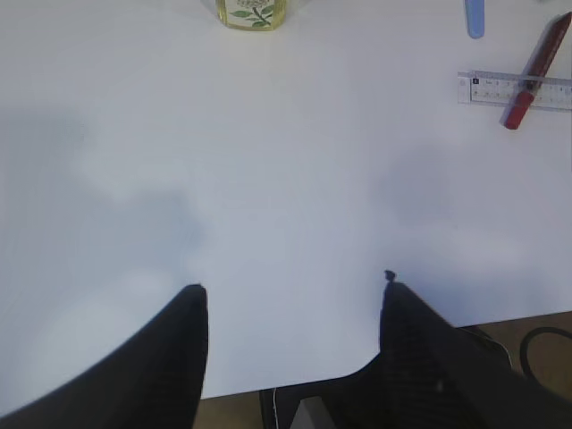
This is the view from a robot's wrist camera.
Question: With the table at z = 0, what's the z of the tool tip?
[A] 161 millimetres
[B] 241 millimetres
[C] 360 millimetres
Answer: B

